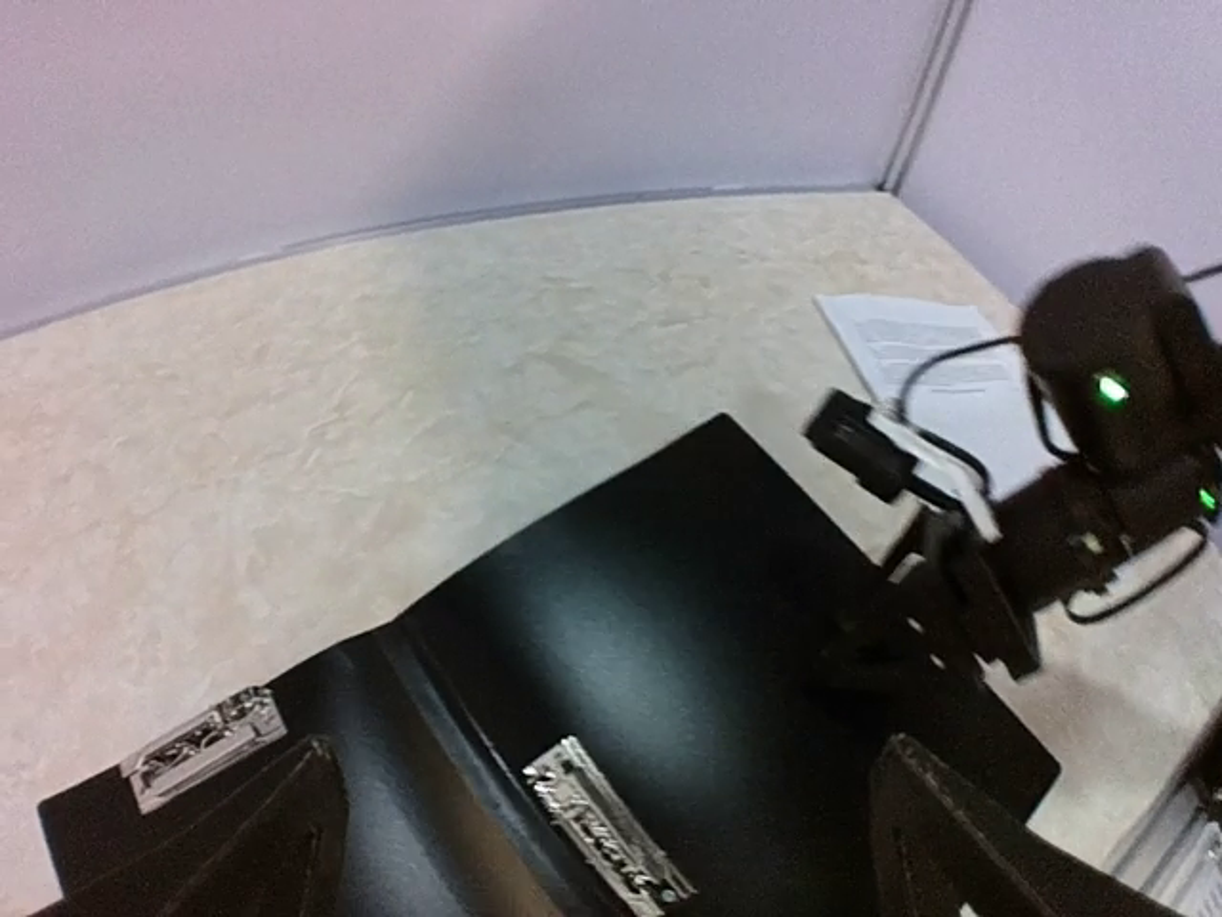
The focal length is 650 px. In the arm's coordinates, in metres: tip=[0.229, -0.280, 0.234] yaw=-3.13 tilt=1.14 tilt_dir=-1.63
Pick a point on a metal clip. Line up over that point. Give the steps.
Metal clip: pixel (231, 730)
Where the gripper would land: (539, 864)
Gap right in the picture ≈ -0.164 m
Gap up in the picture ≈ 0.047 m
Picture right, in the arm's axes = (cos(yaw), sin(yaw)) = (cos(-3.13), sin(-3.13)) = (-1.000, -0.012)
Picture up, in the arm's axes = (-sin(yaw), cos(yaw)) = (0.012, -1.000)
Move = gap right · picture right + gap up · picture up = -0.164 · (-1.000, -0.012) + 0.047 · (0.012, -1.000) = (0.165, -0.045) m
New position = tip + move = (0.229, -0.280) + (0.165, -0.045) = (0.394, -0.325) m
Distance to move = √(0.165² + (-0.045)²) = 0.171 m
Lined up already (within 0.02 m)? 0.171 ≥ 0.02, so no
